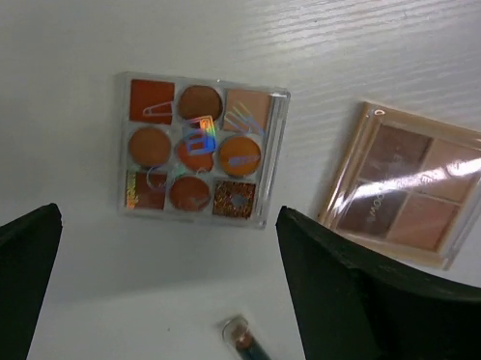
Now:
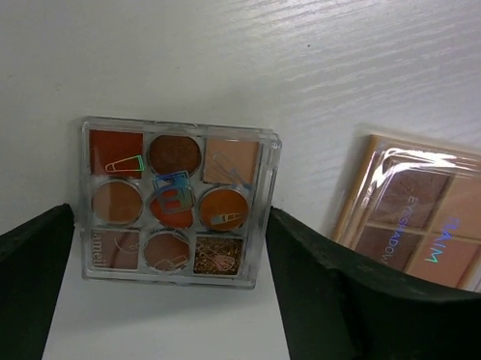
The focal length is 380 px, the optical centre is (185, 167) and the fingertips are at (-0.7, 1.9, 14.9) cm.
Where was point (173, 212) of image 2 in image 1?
[197, 157]
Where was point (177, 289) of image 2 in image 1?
[195, 227]
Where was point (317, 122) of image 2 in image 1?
[320, 86]
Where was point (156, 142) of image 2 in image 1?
[186, 92]
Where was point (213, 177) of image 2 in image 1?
[233, 125]
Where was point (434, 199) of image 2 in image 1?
[416, 159]
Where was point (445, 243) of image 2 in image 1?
[426, 202]
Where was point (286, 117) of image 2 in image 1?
[295, 77]
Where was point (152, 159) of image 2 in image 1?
[181, 108]
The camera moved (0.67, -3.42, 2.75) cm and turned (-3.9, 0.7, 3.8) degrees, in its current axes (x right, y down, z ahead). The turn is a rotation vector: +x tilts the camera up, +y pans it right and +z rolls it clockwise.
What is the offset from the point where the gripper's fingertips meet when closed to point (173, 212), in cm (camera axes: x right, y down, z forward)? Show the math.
Match in image 1: (197, 157)
Lens distortion: small
Without the rotation = (197, 157) rotated by (3.9, -0.7, -3.8) degrees = (191, 130)
Disparity in y = 130 - 212 = -82 px
Pixels from centre = 130 - 167 = -37 px
Depth = (focal length · move down - pixels from centre · move ahead) / disparity = (380 · (-3.42) - (-37) · 2.75) / (-82) = (-1299.6 - (-101.75)) / (-82) = -1197.85 / (-82) = 14.6 cm
Right of the camera = (x - centre x) · depth / focal length = (173 - 185) · 14.6 / 380 = -0.5 cm
Down from the camera = (y - centre y) · depth / focal length = (212 - 167) · 14.6 / 380 = 1.7 cm
Offset = (right, down, depth) - fingertips = (-0.5, 1.7, 14.6) - (-0.7, 1.9, 14.9) = (0.2, -0.2, -0.3) cm
If I closed now, would that point be between the fingertips? yes
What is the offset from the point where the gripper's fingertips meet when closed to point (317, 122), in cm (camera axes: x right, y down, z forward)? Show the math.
Match in image 1: (320, 86)
Lens distortion: small
Without the rotation = (320, 86) rotated by (3.9, -0.7, -3.8) degrees = (311, 50)
Disparity in y = 50 - 122 = -72 px
Pixels from centre = 50 - 167 = -117 px
Depth = (focal length · move down - pixels from centre · move ahead) / disparity = (380 · (-3.42) - (-117) · 2.75) / (-72) = (-1299.6 - (-321.75)) / (-72) = -977.85 / (-72) = 13.6 cm
Right of the camera = (x - centre x) · depth / focal length = (317 - 185) · 13.6 / 380 = 4.7 cm
Down from the camera = (y - centre y) · depth / focal length = (122 - 167) · 13.6 / 380 = -1.6 cm
Offset = (right, down, depth) - fingertips = (4.7, -1.6, 13.6) - (-0.7, 1.9, 14.9) = (5.4, -3.5, -1.3) cm
If I closed now, would that point be between the fingertips? no
